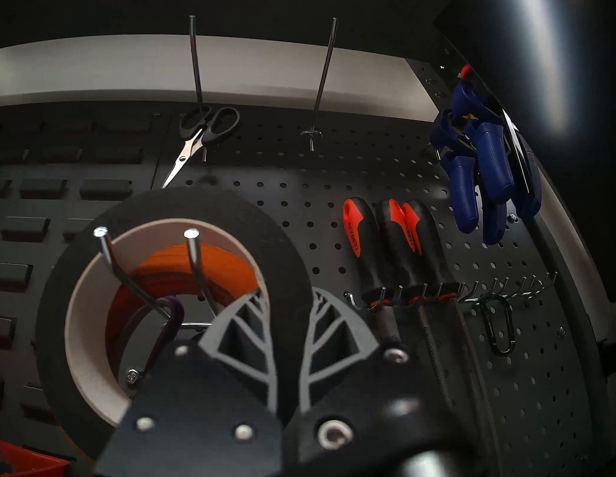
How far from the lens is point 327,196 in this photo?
31.8 cm

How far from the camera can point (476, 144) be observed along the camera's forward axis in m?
0.270

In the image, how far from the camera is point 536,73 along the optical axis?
0.693 feet

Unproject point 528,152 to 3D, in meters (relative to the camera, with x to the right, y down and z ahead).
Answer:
(0.216, -0.080, 0.258)

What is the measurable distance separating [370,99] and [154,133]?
1.651 feet

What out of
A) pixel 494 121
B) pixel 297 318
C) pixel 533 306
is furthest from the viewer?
pixel 533 306

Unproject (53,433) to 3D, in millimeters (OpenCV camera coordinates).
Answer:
(-182, 147, 162)

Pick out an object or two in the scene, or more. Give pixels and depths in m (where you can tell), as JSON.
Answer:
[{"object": "orange roll", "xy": [184, 273]}, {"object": "pegboard", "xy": [324, 211], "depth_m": 0.307}]

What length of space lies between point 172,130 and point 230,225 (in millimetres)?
281

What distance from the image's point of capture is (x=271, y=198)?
0.996 ft

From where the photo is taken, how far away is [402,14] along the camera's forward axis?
0.448 metres

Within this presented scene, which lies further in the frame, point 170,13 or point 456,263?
point 170,13

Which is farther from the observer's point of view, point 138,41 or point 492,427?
point 138,41

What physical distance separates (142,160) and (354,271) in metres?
0.258

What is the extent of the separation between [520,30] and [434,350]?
296 mm

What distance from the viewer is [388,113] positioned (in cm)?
63.1

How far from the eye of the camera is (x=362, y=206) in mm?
280

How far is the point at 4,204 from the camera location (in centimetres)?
23.4
